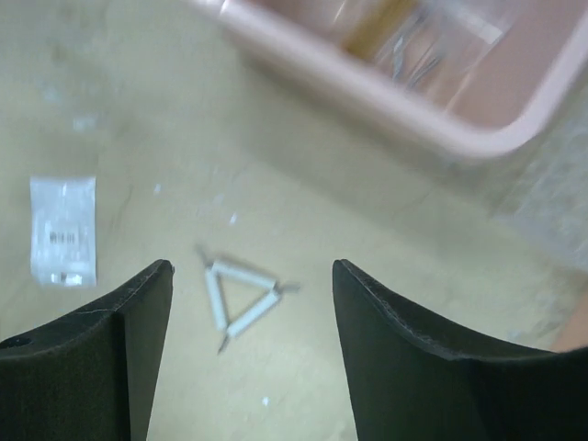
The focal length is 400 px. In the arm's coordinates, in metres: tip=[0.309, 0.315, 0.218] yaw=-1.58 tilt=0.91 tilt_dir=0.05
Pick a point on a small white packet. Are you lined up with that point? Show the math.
Small white packet: pixel (63, 259)
Where the gripper would land, going straight down: (272, 248)
Gap right in the image ≈ -0.186 m
Gap up in the image ≈ -0.011 m
Image right, in the arm's axes = (cos(yaw), sin(yaw)) = (cos(-1.58), sin(-1.58)) = (-0.009, -1.000)
Image up, in the arm's axes = (-sin(yaw), cos(yaw)) = (1.000, -0.009)
Move = gap right × image right + gap up × image up = -0.186 × (-0.009, -1.000) + (-0.011) × (1.000, -0.009) = (-0.009, 0.186) m
Target = tip + move = (0.309, 0.315) + (-0.009, 0.186) = (0.300, 0.501) m
Length of the move = √((-0.009)² + 0.186²) = 0.186 m
Lined up (within 0.02 m)? 0.186 ≥ 0.02, so no
